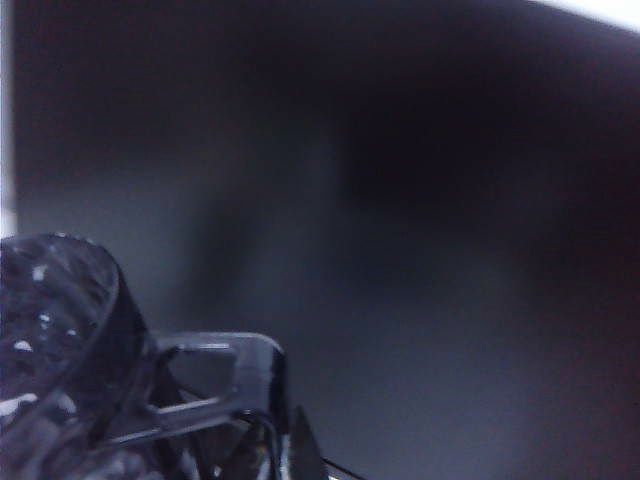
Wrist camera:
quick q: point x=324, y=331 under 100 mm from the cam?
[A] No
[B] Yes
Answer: [A]
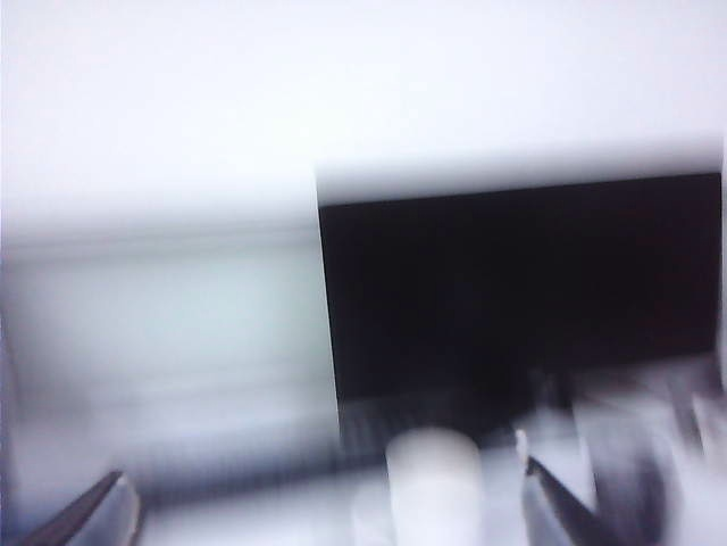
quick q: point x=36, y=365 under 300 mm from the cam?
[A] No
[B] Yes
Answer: [A]
